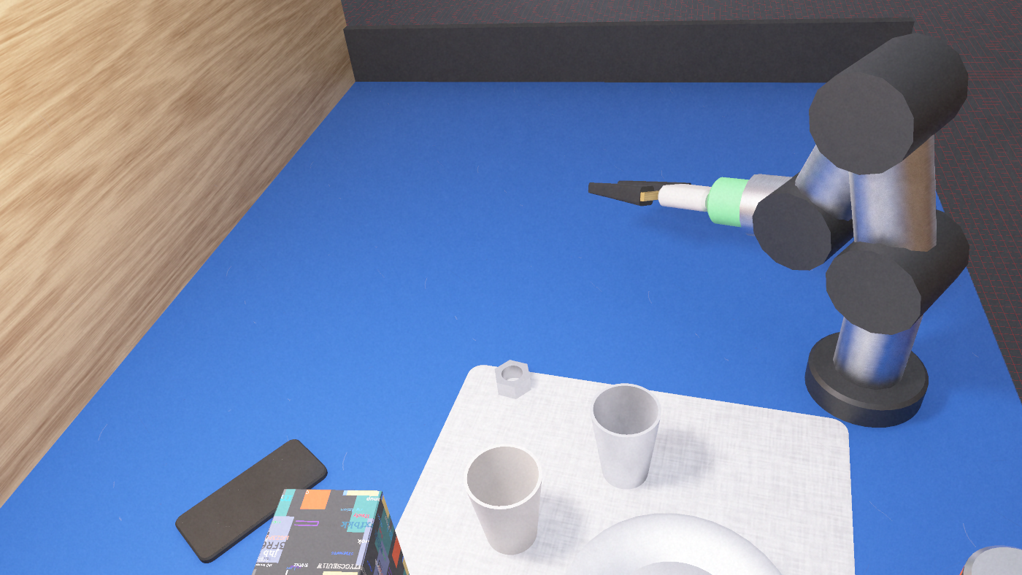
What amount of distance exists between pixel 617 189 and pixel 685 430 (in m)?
0.300

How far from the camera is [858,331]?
0.751 m

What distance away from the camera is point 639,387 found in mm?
735

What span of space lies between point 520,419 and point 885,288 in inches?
15.42

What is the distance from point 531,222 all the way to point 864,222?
53.6 centimetres

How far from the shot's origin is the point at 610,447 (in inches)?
27.94

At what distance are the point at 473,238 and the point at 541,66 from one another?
53.9 centimetres

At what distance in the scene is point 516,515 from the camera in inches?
25.93

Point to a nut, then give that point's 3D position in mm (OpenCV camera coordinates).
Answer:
[512, 386], at (2, 112, 850)

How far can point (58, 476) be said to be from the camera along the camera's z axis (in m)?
0.837

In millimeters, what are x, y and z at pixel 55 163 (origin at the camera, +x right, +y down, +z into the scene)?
(-515, -141, 854)

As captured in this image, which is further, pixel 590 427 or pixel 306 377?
pixel 306 377

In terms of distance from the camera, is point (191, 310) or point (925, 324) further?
point (191, 310)

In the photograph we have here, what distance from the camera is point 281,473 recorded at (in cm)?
80.1

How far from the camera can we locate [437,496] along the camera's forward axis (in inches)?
30.28

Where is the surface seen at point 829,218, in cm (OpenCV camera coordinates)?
(31.6, -6.8, 74.8)

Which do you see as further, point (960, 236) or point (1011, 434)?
point (1011, 434)

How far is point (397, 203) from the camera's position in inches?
47.76
